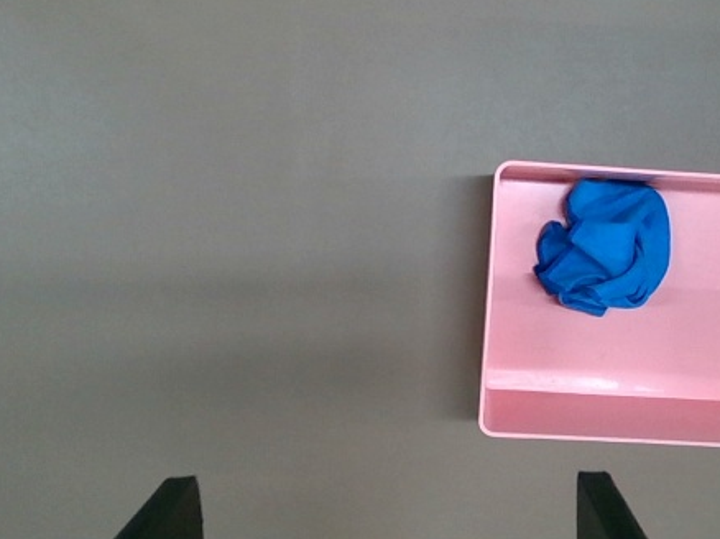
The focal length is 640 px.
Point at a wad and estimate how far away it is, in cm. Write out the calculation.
Position in the image: (607, 247)
Edges: (536, 244), (669, 250)
Size in the image = sqrt((669 - 536)^2 + (250 - 244)^2) = 133 px
Actual size ≈ 13.0 cm
Distance = focal length * actual size / size in the image = 640 * 13.0 / 133 = 62.6 cm
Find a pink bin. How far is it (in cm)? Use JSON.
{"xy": [658, 350], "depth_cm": 65.9}
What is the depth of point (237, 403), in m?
0.668
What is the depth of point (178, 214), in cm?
64.5
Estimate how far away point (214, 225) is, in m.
0.646
